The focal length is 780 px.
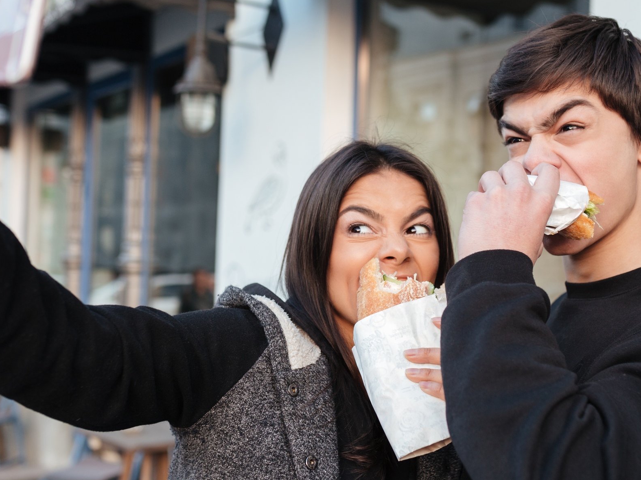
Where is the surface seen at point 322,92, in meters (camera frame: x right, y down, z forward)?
(0.01, -0.80, 4.24)

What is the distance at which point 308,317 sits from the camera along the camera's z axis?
1.72 metres

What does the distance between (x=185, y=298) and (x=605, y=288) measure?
16.4 ft

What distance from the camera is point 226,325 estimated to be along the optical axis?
1.53 metres

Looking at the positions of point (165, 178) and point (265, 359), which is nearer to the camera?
point (265, 359)

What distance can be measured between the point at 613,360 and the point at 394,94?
3242 mm

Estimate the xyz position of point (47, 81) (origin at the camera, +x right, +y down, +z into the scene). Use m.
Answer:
(-2.80, -1.63, 8.22)

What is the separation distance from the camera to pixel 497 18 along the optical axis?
3676 millimetres

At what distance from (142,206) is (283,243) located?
280 centimetres

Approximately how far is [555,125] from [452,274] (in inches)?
16.2

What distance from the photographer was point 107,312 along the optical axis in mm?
1321

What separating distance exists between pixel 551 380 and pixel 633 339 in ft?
0.78

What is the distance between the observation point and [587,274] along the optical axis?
153cm

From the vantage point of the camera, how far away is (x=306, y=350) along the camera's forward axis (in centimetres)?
160

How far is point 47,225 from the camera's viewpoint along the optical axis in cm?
919

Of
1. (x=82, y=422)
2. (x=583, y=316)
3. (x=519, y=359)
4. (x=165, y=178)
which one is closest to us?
(x=519, y=359)

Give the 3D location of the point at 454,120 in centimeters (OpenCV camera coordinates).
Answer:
(69, -61, 397)

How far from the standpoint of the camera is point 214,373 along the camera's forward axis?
1.47 m

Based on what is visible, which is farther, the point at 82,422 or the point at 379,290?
the point at 379,290

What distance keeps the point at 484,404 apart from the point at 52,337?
2.01 ft

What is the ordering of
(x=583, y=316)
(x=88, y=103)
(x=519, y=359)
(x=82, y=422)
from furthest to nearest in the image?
(x=88, y=103)
(x=583, y=316)
(x=82, y=422)
(x=519, y=359)

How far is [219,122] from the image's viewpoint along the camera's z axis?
18.3ft

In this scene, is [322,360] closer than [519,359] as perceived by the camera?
No
